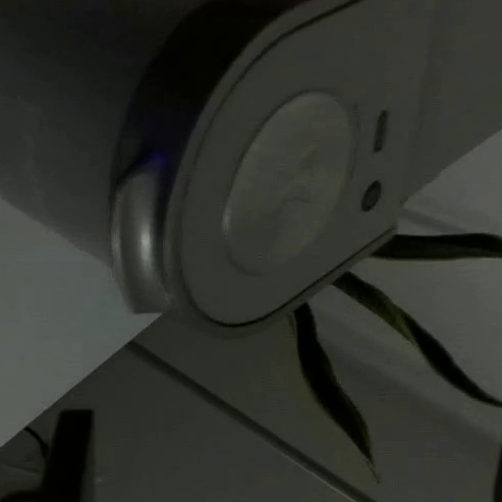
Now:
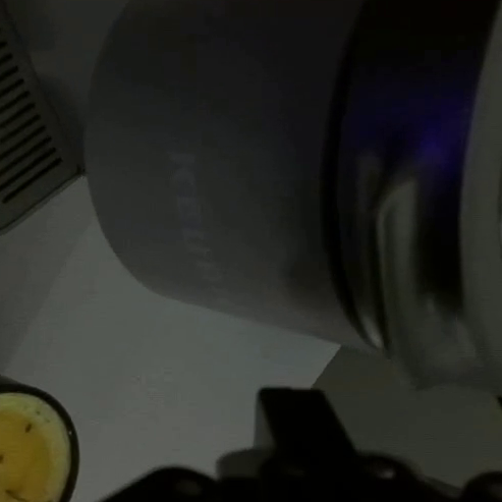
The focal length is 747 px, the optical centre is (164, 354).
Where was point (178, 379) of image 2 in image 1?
[43, 275]
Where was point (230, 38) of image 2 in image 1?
[87, 29]
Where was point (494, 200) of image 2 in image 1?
[223, 203]
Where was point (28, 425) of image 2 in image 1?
out of view
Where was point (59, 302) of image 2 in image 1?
out of view
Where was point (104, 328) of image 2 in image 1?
out of view
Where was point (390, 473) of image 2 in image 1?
on the gripper
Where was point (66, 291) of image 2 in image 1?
out of view
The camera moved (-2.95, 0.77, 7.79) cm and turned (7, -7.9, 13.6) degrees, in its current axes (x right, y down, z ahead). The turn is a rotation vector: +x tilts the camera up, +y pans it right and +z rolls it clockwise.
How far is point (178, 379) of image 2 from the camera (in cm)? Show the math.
Same point in image 1: (43, 275)
Lens distortion: small
With the camera's turn undone = (43, 275) rotated by (-7, 7.9, -13.6) degrees = (142, 384)
Shift in x = 142 − 178 = -36 px
Pixels from centre = 142 − 164 = -22 px
Depth = (focal length × move right − pixels from centre × move ahead) ÷ shift = (747 × (-2.95) − (-22) × 7.79) ÷ (-36) = (-2203.65 − (-171.38)) ÷ (-36) = -2032.27 ÷ (-36) = 56.5 cm
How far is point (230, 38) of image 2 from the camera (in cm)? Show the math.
Same point in image 1: (87, 29)
Lens distortion: small
With the camera's turn undone = (87, 29) rotated by (-7, 7.9, -13.6) degrees = (131, 148)
Shift in y = 148 − 38 = 110 px
Pixels from centre = 148 − 354 = -206 px
Depth = (focal length × move down − pixels from centre × move ahead) ÷ shift = (747 × 0.77 − (-206) × 7.79) ÷ 110 = (575.19 − (-1604.74)) ÷ 110 = 2179.93 ÷ 110 = 19.8 cm
